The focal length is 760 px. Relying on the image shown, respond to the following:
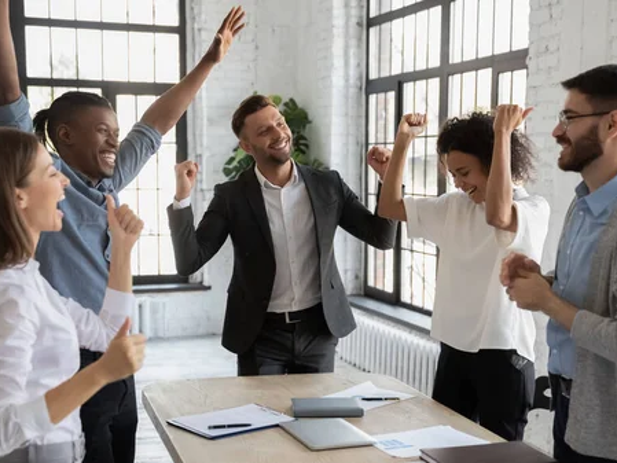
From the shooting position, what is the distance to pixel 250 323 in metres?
2.81

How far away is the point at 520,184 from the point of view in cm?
261

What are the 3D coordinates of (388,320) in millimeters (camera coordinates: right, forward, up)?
(598, 5657, -670)

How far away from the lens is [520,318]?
2.43m

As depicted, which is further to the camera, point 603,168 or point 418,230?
point 418,230

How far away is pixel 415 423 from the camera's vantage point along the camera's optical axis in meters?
2.17

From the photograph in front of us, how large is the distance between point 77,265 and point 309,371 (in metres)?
1.10

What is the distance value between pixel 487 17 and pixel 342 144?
190cm

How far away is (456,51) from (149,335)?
384 centimetres

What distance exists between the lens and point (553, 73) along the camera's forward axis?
3.79 m

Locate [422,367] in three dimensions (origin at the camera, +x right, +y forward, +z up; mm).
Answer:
(757, 5003, -902)

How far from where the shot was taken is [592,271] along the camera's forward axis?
1.86 metres

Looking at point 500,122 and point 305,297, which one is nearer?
point 500,122

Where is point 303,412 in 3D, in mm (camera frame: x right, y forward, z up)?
(-16, 2196, -527)

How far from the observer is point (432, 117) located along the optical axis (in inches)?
216

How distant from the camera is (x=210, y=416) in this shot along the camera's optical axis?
219 cm

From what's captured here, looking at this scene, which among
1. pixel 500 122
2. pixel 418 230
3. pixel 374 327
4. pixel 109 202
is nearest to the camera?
pixel 109 202

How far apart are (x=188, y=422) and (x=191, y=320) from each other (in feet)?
16.9

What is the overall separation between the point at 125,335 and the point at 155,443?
319 cm

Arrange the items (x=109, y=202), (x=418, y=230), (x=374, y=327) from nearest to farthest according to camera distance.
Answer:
(x=109, y=202) → (x=418, y=230) → (x=374, y=327)

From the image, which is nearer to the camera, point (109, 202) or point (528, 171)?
point (109, 202)

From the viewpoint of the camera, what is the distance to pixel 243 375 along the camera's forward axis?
2.90 meters

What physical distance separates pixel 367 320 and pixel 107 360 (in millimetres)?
4490
